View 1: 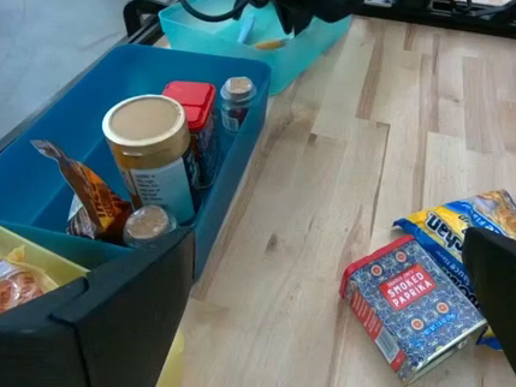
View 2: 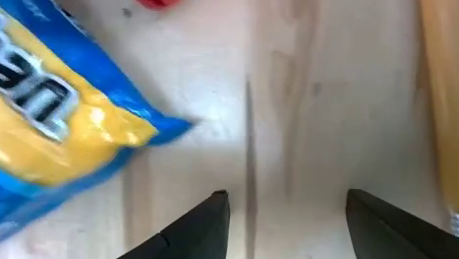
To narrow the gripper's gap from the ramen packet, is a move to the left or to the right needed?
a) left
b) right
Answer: a
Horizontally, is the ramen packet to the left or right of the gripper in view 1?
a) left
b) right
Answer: b
